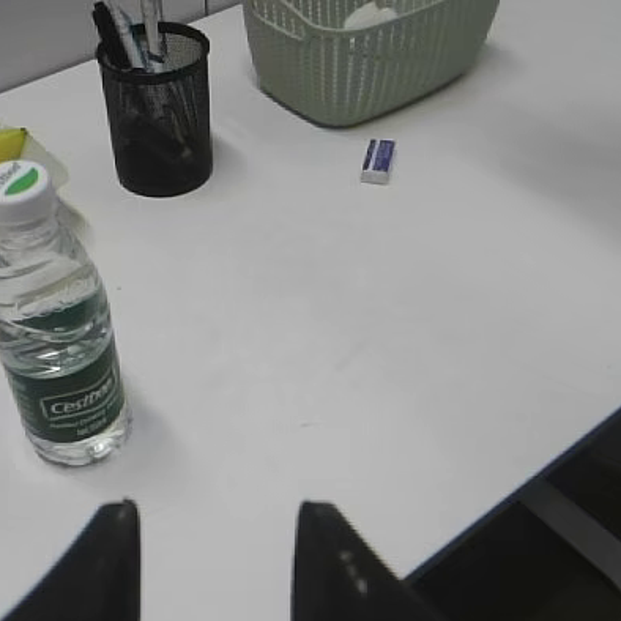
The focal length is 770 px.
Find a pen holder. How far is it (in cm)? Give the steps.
Pixel: (156, 111)
Endpoints: (107, 111), (208, 108)
Apparent size = √((208 − 107)² + (111 − 108)²) = 101 px
True size ≈ 7.3 cm
Distance from the camera = focal length × true size / apparent size = 770 × 7.3 / 101 = 55.7 cm
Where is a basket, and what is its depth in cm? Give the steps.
Pixel: (339, 78)
Endpoints: (254, 63), (472, 63)
Apparent size = 472 − 254 = 218 px
True size ≈ 18.2 cm
Distance from the camera = focal length × true size / apparent size = 770 × 18.2 / 218 = 64.3 cm
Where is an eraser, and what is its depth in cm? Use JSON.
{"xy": [377, 164], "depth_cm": 58.1}
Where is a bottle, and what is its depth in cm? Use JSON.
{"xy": [44, 295], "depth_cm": 33.8}
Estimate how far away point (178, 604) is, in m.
0.37
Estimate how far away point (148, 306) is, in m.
0.51
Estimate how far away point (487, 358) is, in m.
0.46
